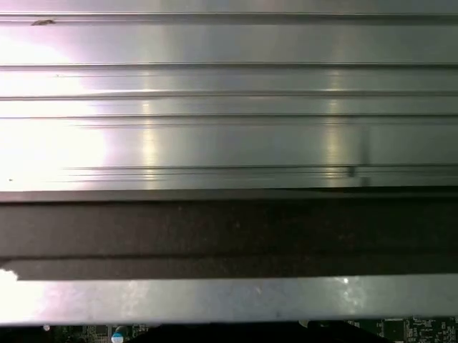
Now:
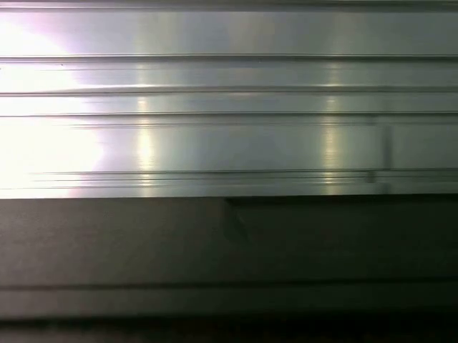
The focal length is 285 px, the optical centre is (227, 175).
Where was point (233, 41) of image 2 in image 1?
[266, 51]
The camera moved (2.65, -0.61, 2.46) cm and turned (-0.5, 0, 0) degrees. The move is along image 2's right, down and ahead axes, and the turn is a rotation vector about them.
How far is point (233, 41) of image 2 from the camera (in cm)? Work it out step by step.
Same point in image 1: (266, 51)
Lens distortion: small
Corrected for the turn = (266, 51) rotated by (0.5, 0, 0) degrees = (266, 48)
Parallax in x = 266 - 233 = 33 px
Pixels from centre = 266 - 227 = 39 px
Depth = (focal length * move right - pixels from centre * move ahead) / parallax = (285 * 2.65 - 39 * 2.46) / 33 = (755.25 - 95.94) / 33 = 659.31 / 33 = 20.0 cm
